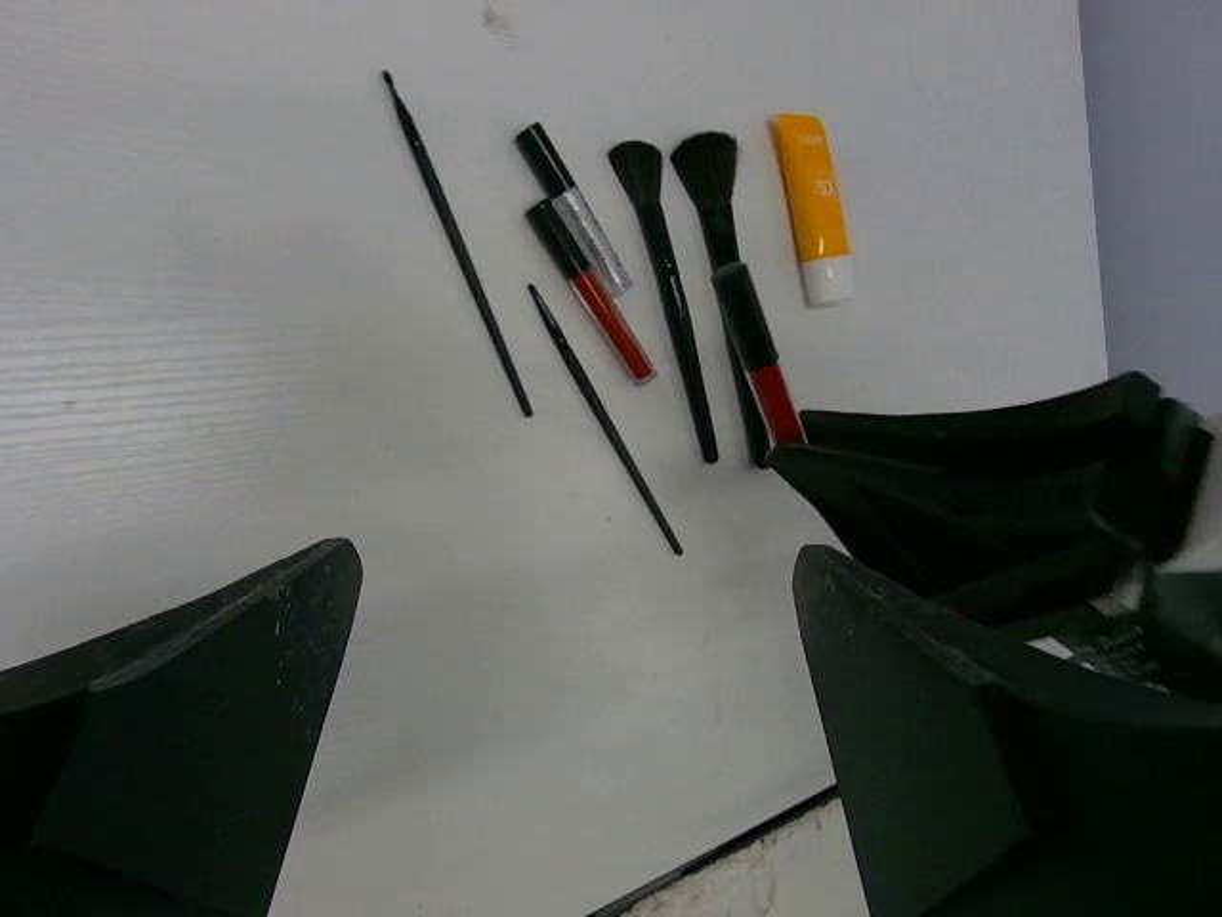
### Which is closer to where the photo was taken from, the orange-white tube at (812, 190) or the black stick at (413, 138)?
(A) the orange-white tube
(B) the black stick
(B)

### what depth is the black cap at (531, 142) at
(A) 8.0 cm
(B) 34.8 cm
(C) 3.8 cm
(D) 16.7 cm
(B)

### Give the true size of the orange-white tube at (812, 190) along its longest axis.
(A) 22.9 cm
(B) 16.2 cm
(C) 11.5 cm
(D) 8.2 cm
(C)

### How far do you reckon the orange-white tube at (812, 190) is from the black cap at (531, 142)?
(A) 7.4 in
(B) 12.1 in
(A)

